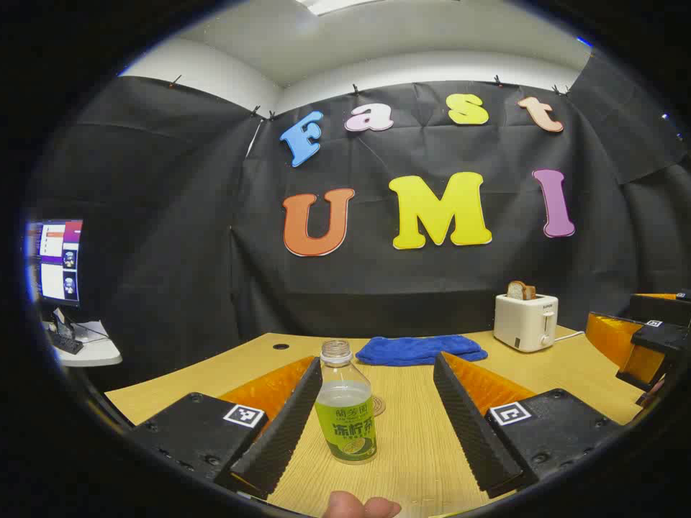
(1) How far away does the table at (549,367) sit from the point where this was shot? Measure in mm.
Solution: ~280 millimetres
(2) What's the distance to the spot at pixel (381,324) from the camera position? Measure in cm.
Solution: ~71.5 centimetres
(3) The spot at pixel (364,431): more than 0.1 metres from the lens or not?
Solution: yes
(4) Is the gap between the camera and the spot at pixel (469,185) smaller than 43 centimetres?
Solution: no
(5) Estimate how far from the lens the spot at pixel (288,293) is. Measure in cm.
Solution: ~81.3 centimetres
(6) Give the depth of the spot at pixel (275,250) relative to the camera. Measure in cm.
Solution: ~85.6 centimetres
